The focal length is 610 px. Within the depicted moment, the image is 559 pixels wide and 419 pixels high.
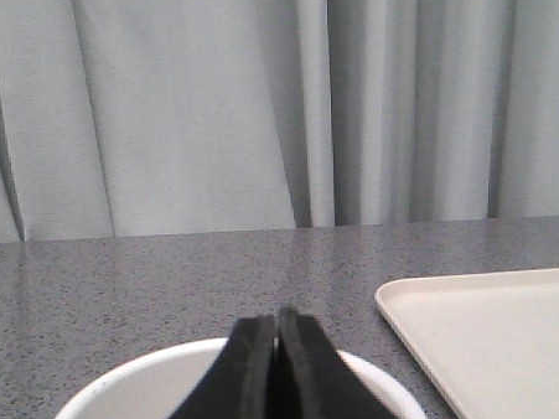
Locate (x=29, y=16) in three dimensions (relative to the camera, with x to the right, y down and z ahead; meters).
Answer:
(-0.231, -0.178, 0.564)

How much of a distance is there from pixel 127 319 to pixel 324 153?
29.1 cm

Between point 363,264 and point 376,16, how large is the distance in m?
0.259

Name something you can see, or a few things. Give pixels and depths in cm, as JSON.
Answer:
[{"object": "round white mug", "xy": [125, 412], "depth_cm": 18.0}]

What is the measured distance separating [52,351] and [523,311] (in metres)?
0.313

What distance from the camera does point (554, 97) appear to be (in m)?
0.659

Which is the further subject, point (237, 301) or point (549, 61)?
point (549, 61)

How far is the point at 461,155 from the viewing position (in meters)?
0.658

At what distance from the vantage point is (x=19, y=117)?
0.586 m

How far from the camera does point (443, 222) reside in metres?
0.653

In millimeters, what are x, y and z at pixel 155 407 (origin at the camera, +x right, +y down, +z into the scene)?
(-38, 61, 188)

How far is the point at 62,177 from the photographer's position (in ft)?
1.993

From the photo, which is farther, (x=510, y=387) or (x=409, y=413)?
(x=510, y=387)

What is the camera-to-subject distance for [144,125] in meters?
0.615

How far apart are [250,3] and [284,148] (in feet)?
0.484

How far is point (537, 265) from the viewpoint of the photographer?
1.695 feet

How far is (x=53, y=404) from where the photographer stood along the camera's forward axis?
12.78 inches

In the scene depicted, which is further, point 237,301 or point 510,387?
point 237,301
